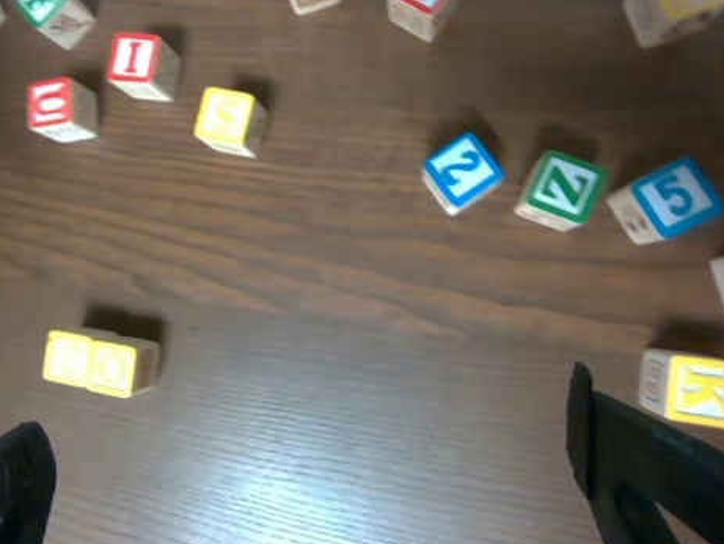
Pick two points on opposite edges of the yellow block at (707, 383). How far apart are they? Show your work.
Real span: about 3.1 cm
Endpoints: (702, 426), (711, 358)
Span in the image = sqrt((711 - 702)^2 + (426 - 358)^2) = 69 px
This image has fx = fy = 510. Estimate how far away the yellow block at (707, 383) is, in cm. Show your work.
Depth = focal length * real span / span in the image = 510 * 3.1 / 69 = 22.9 cm
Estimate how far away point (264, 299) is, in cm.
31.2
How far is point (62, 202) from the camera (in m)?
0.348
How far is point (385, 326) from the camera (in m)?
0.295
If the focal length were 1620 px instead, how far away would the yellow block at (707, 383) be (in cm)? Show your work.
Depth = focal length * real span / span in the image = 1620 * 3.1 / 69 = 72.8 cm
